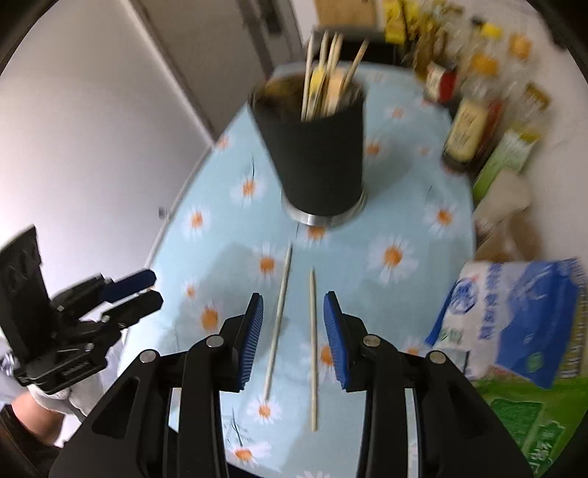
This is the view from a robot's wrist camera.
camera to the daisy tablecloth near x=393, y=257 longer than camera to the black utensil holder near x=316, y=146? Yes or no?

Yes

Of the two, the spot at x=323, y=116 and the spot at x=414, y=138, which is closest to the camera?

It looks like the spot at x=323, y=116 is nearer.

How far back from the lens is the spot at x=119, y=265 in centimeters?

About 119.2 centimetres from the camera.

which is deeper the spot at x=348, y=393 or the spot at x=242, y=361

My answer is the spot at x=348, y=393.

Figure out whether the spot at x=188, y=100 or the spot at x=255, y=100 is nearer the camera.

the spot at x=255, y=100

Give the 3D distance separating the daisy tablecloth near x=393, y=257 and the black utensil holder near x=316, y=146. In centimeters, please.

Looks like 16.0 centimetres.

